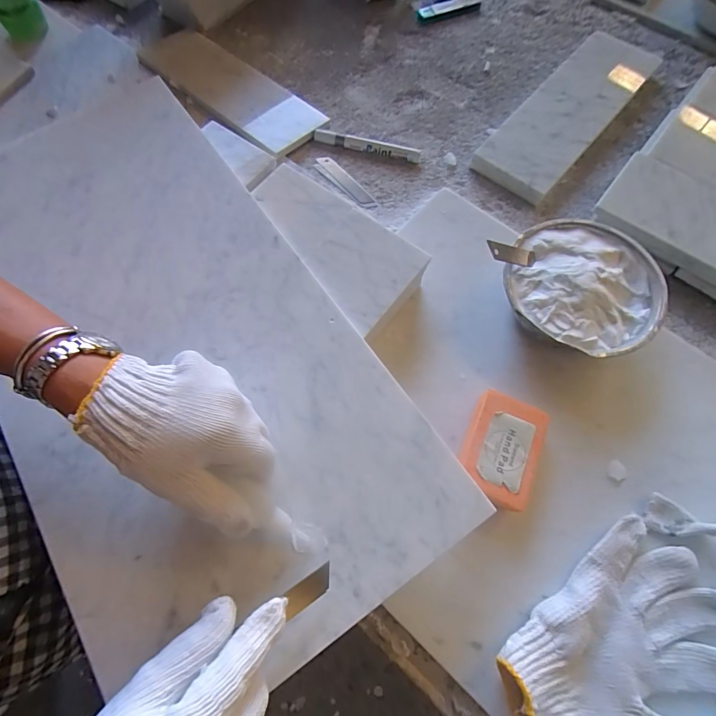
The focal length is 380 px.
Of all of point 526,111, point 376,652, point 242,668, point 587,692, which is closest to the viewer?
point 242,668

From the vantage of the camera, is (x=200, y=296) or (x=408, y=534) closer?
(x=408, y=534)

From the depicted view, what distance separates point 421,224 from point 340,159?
0.15 m

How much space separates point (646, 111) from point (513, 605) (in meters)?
0.61

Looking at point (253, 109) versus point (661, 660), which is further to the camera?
point (253, 109)

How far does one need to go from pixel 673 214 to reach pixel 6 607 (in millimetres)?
734

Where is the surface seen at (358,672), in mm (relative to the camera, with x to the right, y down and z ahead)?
(-3, 801, 953)

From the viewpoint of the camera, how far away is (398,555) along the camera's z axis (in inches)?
11.27

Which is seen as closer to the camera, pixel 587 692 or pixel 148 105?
pixel 587 692

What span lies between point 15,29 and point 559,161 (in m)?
0.82

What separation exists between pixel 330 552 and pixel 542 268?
0.32m

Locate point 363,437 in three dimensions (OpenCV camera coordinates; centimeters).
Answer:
(0.3, 6.7, 31.5)

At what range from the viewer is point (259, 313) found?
35.2cm

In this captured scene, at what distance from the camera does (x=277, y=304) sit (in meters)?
0.35

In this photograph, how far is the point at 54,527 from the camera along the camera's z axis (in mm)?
284

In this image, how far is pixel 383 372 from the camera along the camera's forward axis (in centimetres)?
33.5

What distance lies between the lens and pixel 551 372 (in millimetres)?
398

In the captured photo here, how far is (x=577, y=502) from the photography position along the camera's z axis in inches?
14.01

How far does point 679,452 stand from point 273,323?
39.7 cm

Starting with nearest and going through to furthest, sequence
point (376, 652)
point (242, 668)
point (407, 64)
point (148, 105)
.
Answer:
1. point (242, 668)
2. point (148, 105)
3. point (407, 64)
4. point (376, 652)

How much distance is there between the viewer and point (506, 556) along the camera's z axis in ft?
1.11

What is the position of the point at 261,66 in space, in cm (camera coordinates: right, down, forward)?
(-14.9, -44.0, 57.4)

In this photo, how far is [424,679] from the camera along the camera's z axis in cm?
31.8
